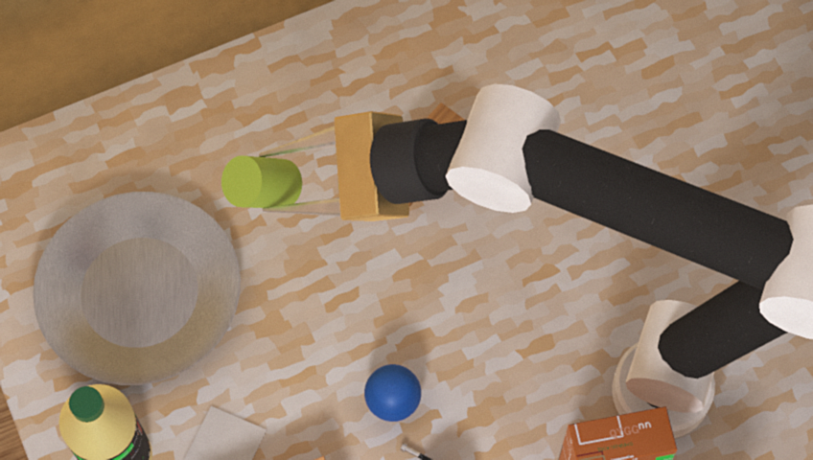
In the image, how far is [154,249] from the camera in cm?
181.1

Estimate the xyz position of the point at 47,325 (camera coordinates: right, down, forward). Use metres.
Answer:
(-0.363, 0.096, 1.764)

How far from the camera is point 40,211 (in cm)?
183.2

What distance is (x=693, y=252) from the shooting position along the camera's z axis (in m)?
1.391

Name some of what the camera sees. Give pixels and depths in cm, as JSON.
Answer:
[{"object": "cylinder", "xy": [261, 182], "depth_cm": 158.1}, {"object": "plate", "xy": [136, 287], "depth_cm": 179.4}]

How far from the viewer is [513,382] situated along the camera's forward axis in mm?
1757

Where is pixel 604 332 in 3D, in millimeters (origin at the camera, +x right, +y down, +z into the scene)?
(202, 104, 1777)

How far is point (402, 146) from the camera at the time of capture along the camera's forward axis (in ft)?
4.896

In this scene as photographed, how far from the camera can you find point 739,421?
5.709ft

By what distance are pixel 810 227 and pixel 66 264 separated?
799 millimetres

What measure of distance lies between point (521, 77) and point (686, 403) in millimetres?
441

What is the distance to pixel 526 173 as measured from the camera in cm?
144.0

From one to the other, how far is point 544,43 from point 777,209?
12.19 inches

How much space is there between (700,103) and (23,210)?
0.729 meters

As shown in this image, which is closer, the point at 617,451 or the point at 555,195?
the point at 555,195

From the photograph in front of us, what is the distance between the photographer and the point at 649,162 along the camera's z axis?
1.850m

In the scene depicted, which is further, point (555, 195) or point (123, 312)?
point (123, 312)
